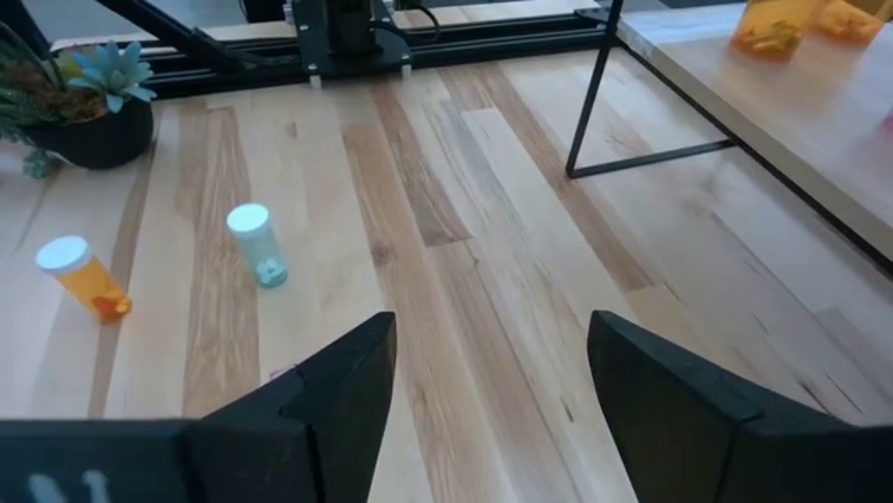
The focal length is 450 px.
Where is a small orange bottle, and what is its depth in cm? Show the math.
Position in the image: (66, 259)
Edge pixels: (51, 243), (127, 311)
Apparent size = sqrt((127 - 51)^2 + (311 - 243)^2) = 102 px
Physical size: about 6.4 cm
Depth = focal length * physical size / apparent size = 450 * 6.4 / 102 = 28.2 cm
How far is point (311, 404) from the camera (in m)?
0.06
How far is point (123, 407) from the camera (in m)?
0.27
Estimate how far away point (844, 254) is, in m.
0.38
